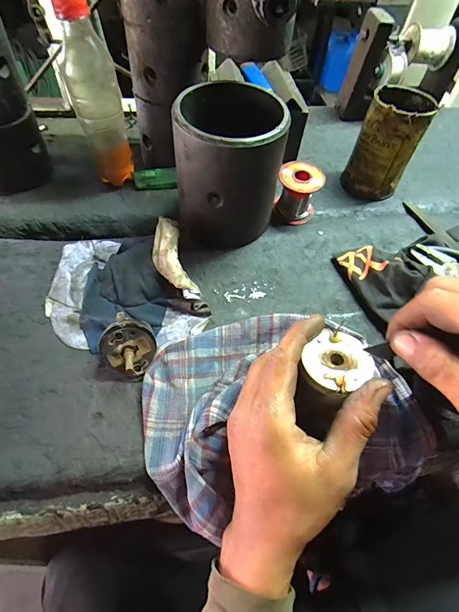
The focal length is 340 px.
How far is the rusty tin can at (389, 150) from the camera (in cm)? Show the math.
Edges: (411, 87), (366, 201)
True size: about 15.8 cm
Size in pixels = sqrt((411 - 366)^2 + (201 - 87)^2) = 123 px
Depth = focal length * true size / size in pixels = 340 * 15.8 / 123 = 43.7 cm
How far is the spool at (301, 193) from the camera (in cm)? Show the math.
Edges: (299, 161), (299, 225)
True size: about 7.9 cm
Size in pixels = 225 - 161 = 64 px
Depth = focal length * true size / size in pixels = 340 * 7.9 / 64 = 42.0 cm
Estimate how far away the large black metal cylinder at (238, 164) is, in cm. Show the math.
Edges: (230, 80), (230, 249)
True size: about 18.4 cm
Size in pixels = 249 - 80 = 169 px
Depth = focal length * true size / size in pixels = 340 * 18.4 / 169 = 37.0 cm
